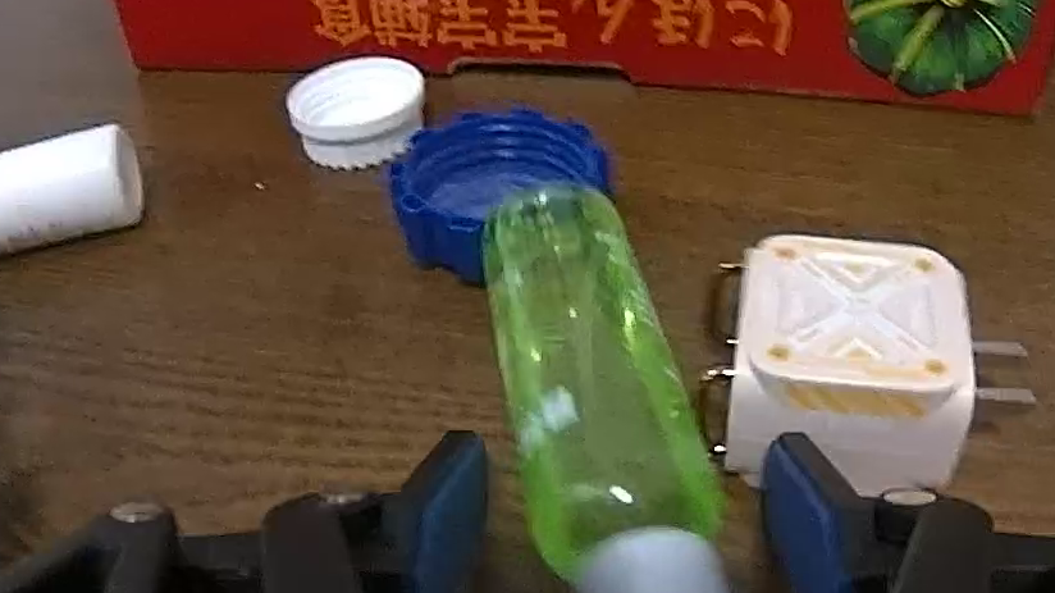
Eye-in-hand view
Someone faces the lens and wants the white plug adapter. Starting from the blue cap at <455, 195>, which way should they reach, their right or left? left
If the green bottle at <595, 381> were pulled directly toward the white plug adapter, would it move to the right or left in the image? right
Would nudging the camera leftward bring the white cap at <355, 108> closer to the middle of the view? yes
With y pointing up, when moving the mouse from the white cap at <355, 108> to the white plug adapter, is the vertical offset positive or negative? negative
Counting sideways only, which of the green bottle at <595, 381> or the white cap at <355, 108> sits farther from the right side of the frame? the white cap
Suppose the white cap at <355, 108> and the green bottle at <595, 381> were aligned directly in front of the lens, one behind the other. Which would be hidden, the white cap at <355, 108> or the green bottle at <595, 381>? the white cap
